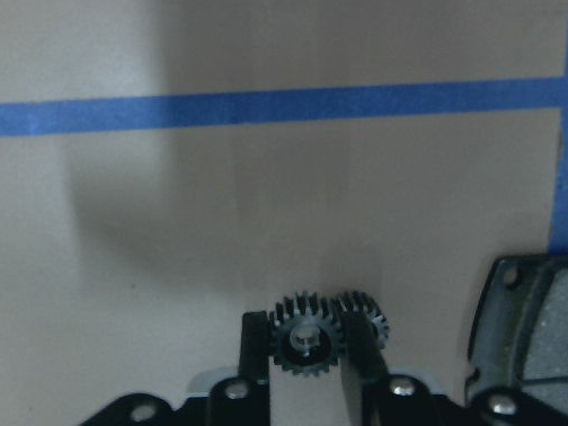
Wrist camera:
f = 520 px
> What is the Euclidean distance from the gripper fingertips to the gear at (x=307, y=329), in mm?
Looks like 8 millimetres.
